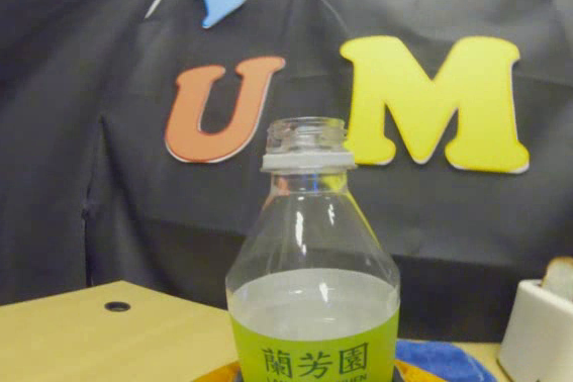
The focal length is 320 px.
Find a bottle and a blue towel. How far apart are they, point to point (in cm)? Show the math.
Bottle: at (310, 284), depth ≈ 9.8 cm
Blue towel: at (432, 355), depth ≈ 45.0 cm
Gap in the image plane ≈ 27.9 cm
Depth gap = 45.0 - 9.8 = 35.2 cm
Total distance = √(gap in the image plane² + depth gap²) = √(27.9² + 35.2²) = 44.9 cm
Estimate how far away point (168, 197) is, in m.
0.760
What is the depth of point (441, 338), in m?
0.536
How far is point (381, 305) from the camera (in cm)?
10.3
